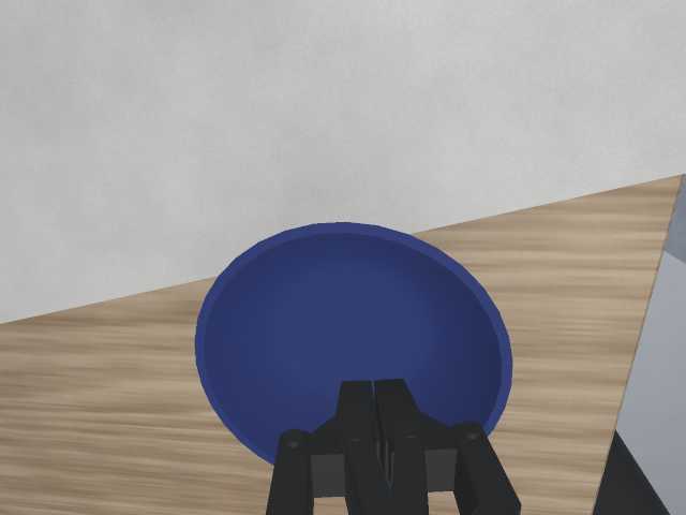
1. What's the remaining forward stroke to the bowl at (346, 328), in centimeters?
2.4 cm.
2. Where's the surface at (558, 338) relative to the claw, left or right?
Right.
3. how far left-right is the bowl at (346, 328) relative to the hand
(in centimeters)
0.7 cm left.
